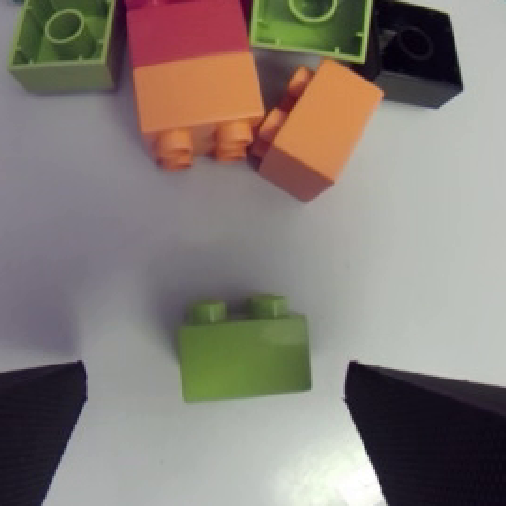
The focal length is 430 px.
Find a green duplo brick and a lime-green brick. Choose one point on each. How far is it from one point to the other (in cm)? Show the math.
Green duplo brick: pixel (244, 353), depth ≈ 9.9 cm
Lime-green brick: pixel (64, 59), depth ≈ 11.8 cm
Difference across the image ≈ 10.3 cm
Depth difference = 11.8 - 9.9 = 1.9 cm
Distance = √(difference across the image² + depth difference²) = √(10.3² + 1.9²) = 10.5 cm
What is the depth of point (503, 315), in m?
0.136
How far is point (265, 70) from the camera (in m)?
0.134
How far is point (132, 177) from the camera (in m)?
0.131
